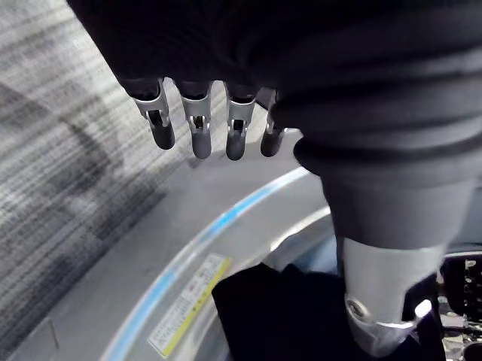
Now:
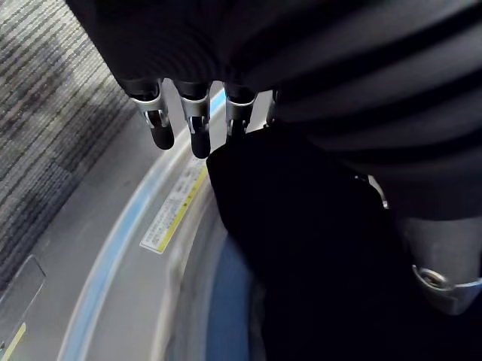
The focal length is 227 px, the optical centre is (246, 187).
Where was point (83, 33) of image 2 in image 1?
[139, 128]
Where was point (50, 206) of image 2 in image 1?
[76, 269]
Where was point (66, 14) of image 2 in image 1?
[130, 115]
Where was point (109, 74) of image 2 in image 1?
[153, 159]
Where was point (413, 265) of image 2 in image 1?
on the gripper
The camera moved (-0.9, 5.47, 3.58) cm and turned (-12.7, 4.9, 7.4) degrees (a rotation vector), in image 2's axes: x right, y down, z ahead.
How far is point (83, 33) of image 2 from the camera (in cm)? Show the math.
In image 1: (139, 128)
Lens distortion: small
Corrected for the turn = (139, 128) rotated by (12.7, -4.9, -7.4) degrees = (93, 84)
Shift in y = 84 - 33 = 51 px
Pixels from centre = 84 - 187 = -103 px
Depth = (focal length * move down - pixels from centre * move ahead) / shift = (227 * 5.47 - (-103) * 3.58) / 51 = (1241.69 - (-368.74)) / 51 = 1610.43 / 51 = 31.6 cm
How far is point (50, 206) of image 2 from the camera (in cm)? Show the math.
In image 1: (76, 269)
Lens distortion: small
Corrected for the turn = (76, 269) rotated by (12.7, -4.9, -7.4) degrees = (65, 241)
Shift in y = 241 - 206 = 35 px
Pixels from centre = 241 - 187 = 54 px
Depth = (focal length * move down - pixels from centre * move ahead) / shift = (227 * 5.47 - 54 * 3.58) / 35 = (1241.69 - 193.32) / 35 = 1048.37 / 35 = 30.0 cm
